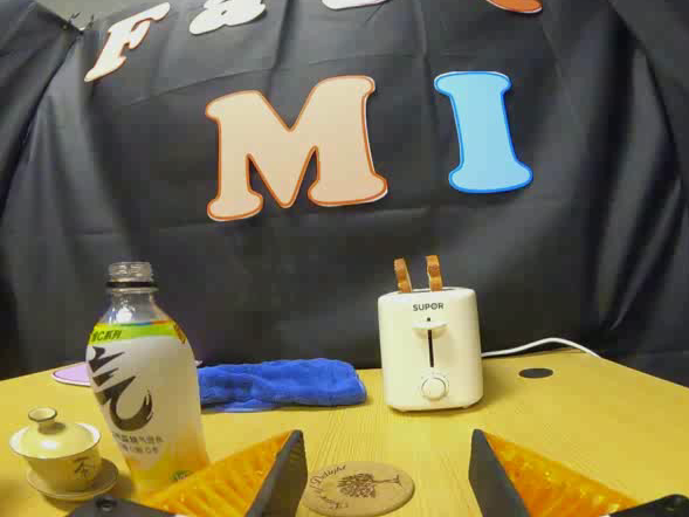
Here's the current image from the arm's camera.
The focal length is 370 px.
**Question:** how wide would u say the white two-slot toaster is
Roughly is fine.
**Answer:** 13 centimetres.

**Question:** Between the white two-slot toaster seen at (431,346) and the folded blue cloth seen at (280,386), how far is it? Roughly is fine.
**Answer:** 23 centimetres.

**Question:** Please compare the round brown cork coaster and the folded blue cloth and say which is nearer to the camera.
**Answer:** The round brown cork coaster.

